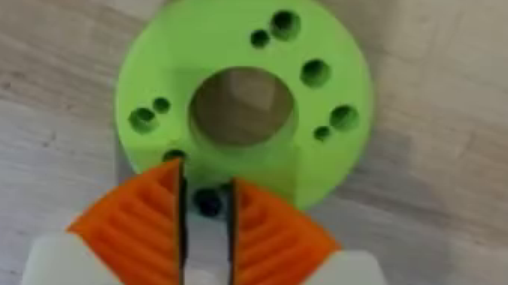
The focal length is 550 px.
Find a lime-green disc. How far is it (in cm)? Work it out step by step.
Location: (242, 23)
Opposite edges: (120, 71), (373, 106)
Size in the image = √((373 − 120)² + (106 − 71)²) = 255 px
True size ≈ 8.7 cm
Distance = focal length × true size / size in the image = 550 × 8.7 / 255 = 18.8 cm
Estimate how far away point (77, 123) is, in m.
0.215
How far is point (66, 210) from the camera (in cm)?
23.2
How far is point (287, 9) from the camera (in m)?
0.176
